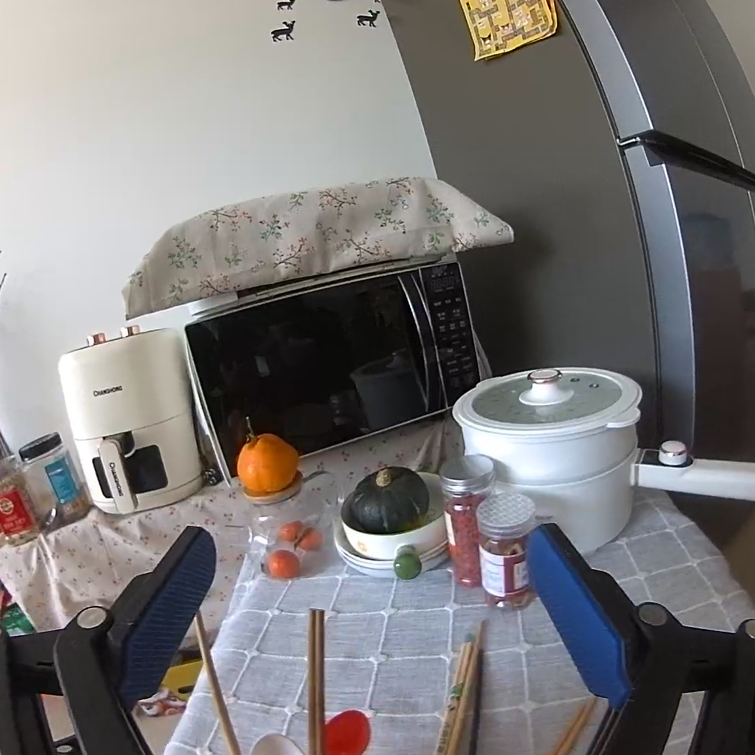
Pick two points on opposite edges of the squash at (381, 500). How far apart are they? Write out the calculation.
Actual span ≈ 10.4 cm
Edges: (346, 502), (429, 498)
Apparent span = √((429 − 346)² + (502 − 498)²) = 83 px
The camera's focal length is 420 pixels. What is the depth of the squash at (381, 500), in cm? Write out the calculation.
Depth = focal length × actual span ÷ apparent span = 420 × 10.4 ÷ 83 = 52.6 cm
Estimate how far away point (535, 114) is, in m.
0.542
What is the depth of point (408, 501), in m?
0.492
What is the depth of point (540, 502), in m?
0.408
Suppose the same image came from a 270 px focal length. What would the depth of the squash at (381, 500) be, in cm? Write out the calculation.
Depth = focal length × actual span ÷ apparent span = 270 × 10.4 ÷ 83 = 33.8 cm
